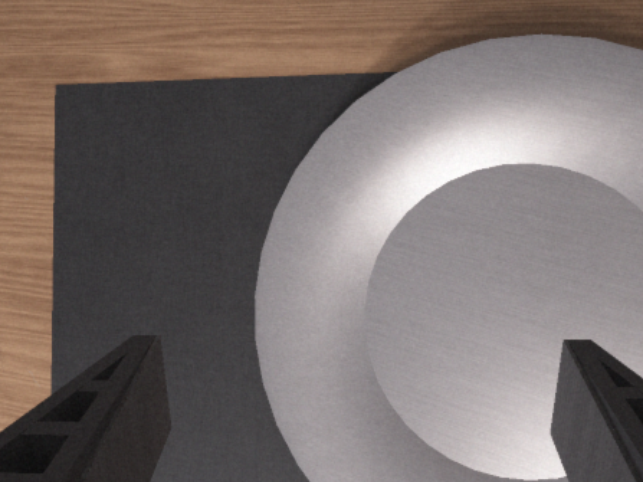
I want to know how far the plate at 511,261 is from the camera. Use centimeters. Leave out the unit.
31.1
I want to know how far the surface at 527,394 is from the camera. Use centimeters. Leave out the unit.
30.8
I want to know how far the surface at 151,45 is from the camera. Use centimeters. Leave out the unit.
37.9
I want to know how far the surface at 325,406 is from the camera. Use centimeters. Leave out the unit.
33.3
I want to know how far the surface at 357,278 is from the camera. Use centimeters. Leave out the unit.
33.4
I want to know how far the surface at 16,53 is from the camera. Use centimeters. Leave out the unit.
41.0
